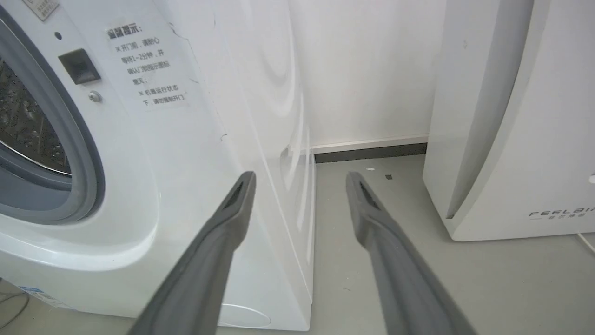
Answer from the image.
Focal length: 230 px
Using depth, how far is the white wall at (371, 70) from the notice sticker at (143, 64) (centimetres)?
Roughly 58.0 cm

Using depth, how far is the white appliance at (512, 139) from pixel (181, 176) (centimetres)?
Roughly 41.5 cm

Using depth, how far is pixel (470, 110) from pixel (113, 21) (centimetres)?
Roughly 44.2 cm

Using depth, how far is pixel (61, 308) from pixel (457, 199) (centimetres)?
Roughly 97.0 cm

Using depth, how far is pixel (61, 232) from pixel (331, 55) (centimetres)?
Roughly 63.6 cm

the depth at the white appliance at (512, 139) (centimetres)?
Roughly 30.7 cm

